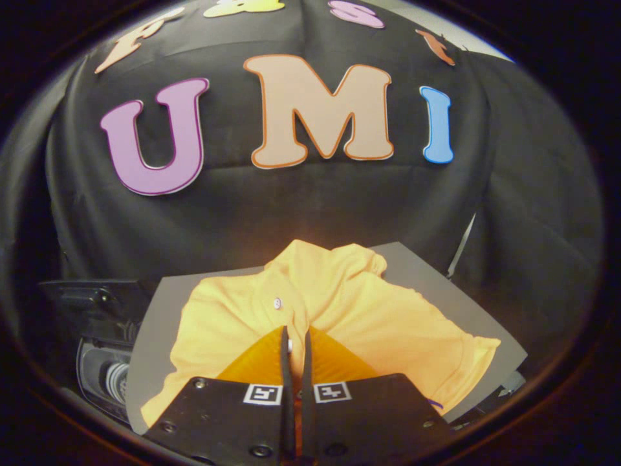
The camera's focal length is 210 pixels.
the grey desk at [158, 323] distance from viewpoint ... 7 in
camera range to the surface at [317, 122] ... 15 in
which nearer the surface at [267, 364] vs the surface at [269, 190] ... The surface at [267, 364]
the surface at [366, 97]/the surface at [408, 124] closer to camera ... The surface at [366, 97]
